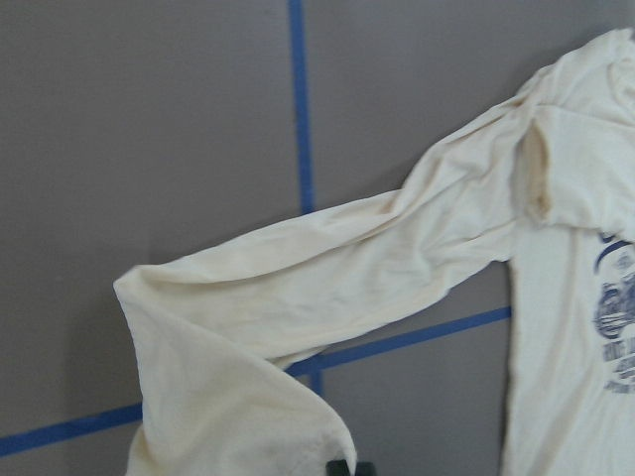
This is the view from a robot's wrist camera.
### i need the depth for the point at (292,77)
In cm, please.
Approx. 29.2 cm

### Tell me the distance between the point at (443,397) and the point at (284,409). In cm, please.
Approx. 19.7 cm

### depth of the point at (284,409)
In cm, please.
Approx. 20.5 cm

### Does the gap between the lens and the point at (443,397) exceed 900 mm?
No

